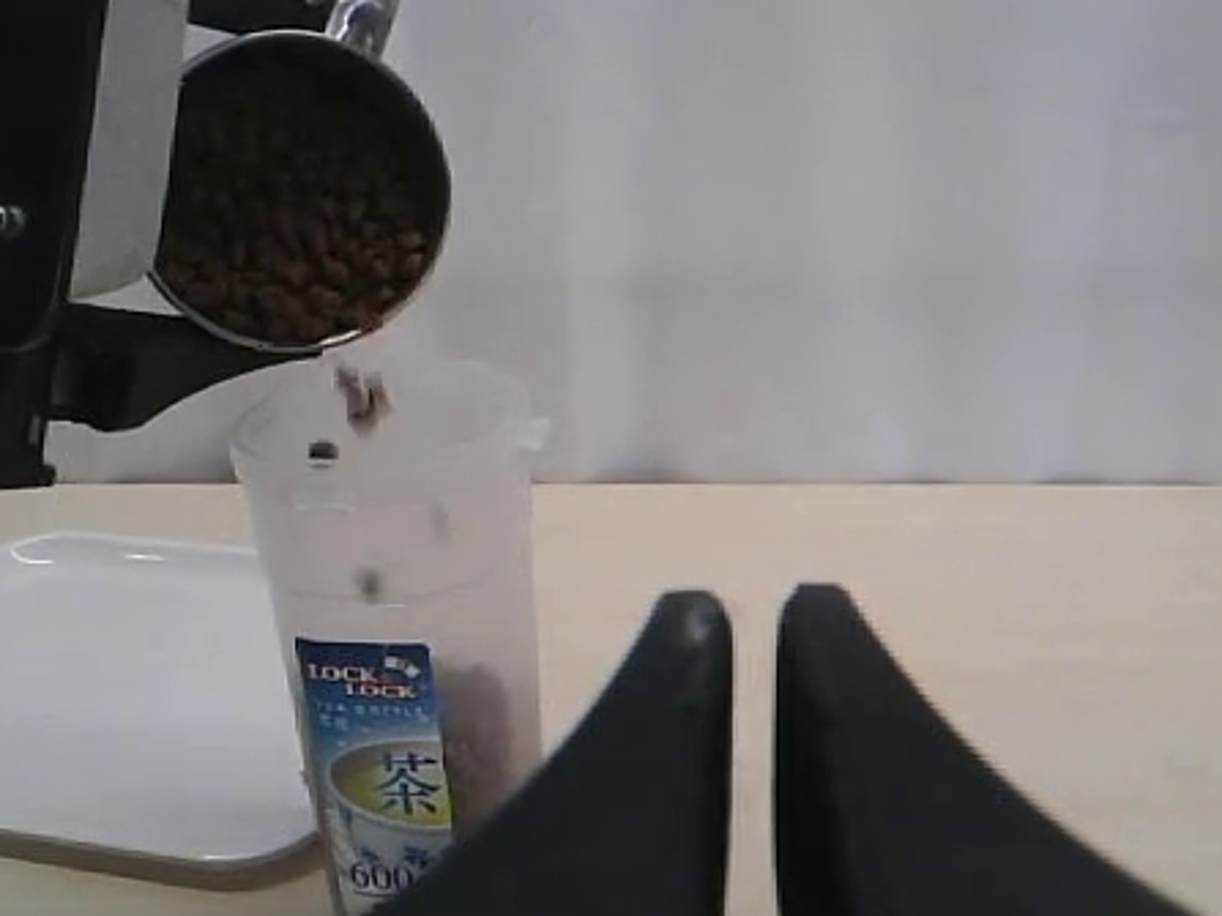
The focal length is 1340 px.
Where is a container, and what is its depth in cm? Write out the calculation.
Location: (392, 512)
Edges: (282, 650), (532, 592)
Size in pixels = √((532 - 282)² + (650 - 592)²) = 257 px
True size ≈ 7.0 cm
Distance = focal length · true size / size in pixels = 1340 · 7.0 / 257 = 36.5 cm
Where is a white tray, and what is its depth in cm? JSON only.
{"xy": [75, 704], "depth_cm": 55.4}
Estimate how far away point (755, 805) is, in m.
0.484
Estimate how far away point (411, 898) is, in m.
0.068
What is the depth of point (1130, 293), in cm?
69.2
